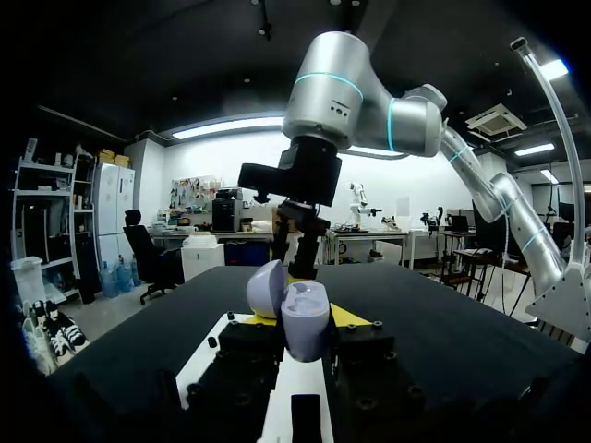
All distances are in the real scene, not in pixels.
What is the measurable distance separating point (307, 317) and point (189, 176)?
3.80 metres

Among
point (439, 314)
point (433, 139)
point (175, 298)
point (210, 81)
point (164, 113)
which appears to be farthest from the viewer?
point (164, 113)

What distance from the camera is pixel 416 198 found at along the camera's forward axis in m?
3.12

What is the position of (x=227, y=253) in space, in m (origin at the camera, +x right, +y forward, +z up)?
(-1.191, 2.670, -0.307)

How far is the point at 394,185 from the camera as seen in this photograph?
311.4cm

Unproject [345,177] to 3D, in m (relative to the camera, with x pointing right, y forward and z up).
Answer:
(0.606, 3.094, 0.904)

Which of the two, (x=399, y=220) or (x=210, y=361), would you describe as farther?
(x=399, y=220)

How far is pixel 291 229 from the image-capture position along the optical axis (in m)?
2.48

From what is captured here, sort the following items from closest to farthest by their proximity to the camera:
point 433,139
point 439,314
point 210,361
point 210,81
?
point 210,361 → point 433,139 → point 439,314 → point 210,81

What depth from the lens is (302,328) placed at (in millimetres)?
87

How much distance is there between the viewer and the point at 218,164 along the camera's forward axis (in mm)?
3015

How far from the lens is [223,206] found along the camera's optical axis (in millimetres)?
2530

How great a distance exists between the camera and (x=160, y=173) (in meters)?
2.90

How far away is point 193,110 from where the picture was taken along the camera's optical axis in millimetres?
2531

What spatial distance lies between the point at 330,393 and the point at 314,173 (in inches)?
9.24

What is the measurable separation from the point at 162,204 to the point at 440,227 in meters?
4.96

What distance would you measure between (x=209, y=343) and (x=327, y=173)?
25.9 centimetres

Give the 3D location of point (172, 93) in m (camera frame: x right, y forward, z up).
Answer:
(-2.423, 2.124, 2.459)

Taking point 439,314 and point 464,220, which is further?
point 464,220

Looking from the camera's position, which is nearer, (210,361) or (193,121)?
(210,361)

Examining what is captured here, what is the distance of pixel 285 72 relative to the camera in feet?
7.36

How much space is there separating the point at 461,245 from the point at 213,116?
4.91m

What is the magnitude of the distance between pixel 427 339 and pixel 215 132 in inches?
153.86
